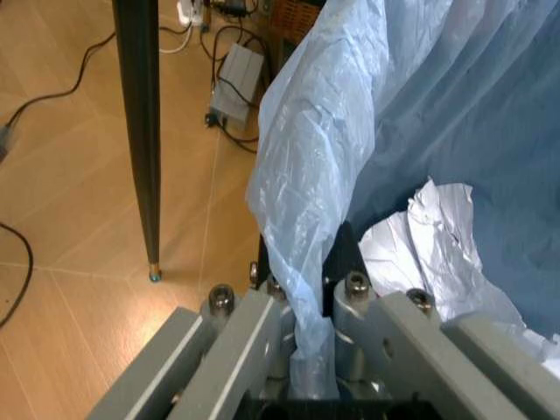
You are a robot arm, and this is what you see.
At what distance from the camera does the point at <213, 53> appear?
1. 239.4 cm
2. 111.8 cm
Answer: 2
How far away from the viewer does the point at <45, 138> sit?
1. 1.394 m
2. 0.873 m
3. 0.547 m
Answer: 2
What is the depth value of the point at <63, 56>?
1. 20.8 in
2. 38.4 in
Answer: 2
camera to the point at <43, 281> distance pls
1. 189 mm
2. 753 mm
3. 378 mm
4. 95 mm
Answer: 2
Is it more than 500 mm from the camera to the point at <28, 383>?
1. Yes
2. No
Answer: 1
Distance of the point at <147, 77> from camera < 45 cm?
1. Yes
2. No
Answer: 1
